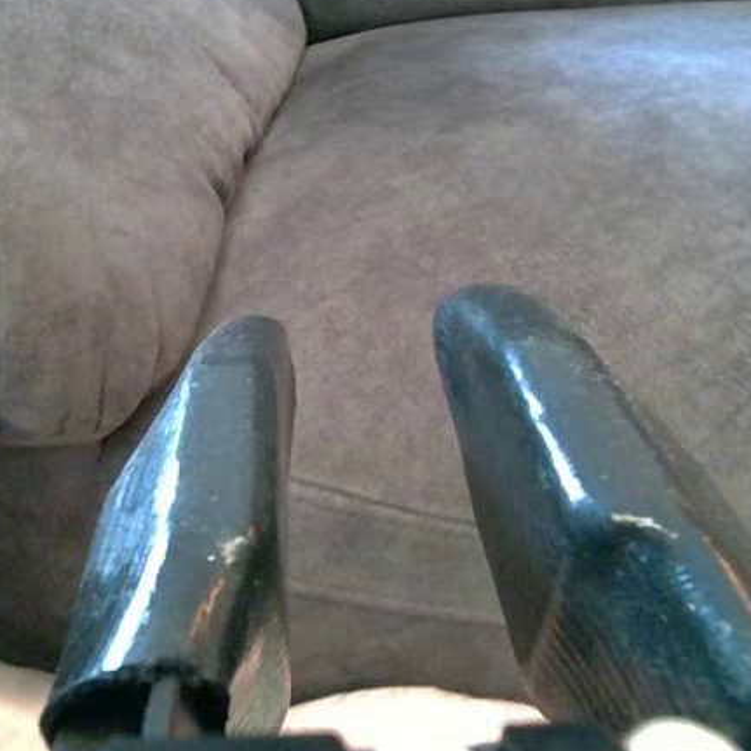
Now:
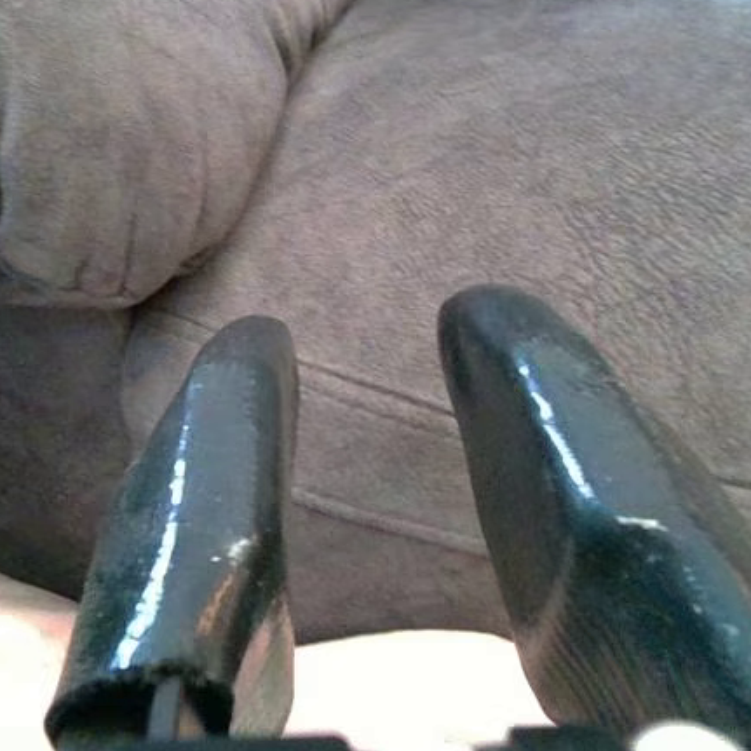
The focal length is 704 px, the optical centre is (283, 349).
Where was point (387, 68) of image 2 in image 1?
[310, 190]
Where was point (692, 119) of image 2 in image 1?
[559, 235]
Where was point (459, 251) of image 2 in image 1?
[375, 364]
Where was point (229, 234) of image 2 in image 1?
[182, 360]
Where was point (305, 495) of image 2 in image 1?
hidden
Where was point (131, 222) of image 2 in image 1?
[102, 376]
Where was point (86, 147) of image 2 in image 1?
[62, 325]
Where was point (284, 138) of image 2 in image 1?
[225, 265]
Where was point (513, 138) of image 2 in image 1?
[416, 258]
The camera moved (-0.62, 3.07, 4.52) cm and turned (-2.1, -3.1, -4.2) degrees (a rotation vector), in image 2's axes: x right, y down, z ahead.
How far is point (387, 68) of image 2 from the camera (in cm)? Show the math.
Same point in image 1: (310, 190)
Lens distortion: small
Without the rotation = (310, 190) rotated by (2.1, 3.1, 4.2) degrees = (361, 166)
Shift in y = 166 - 68 = 98 px
Pixels from centre = 166 - 349 = -183 px
Depth = (focal length × move down - pixels from centre × move ahead) / shift = (704 × 3.07 - (-183) × 4.52) / 98 = (2161.28 - (-827.16)) / 98 = 2988.44 / 98 = 30.5 cm
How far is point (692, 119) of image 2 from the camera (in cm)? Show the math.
Same point in image 1: (559, 235)
Lens distortion: small
Without the rotation = (559, 235) rotated by (2.1, 3.1, 4.2) degrees = (615, 228)
Shift in y = 228 - 119 = 109 px
Pixels from centre = 228 - 349 = -121 px
Depth = (focal length × move down - pixels from centre × move ahead) / shift = (704 × 3.07 - (-121) × 4.52) / 109 = (2161.28 - (-546.92)) / 109 = 2708.2 / 109 = 24.8 cm
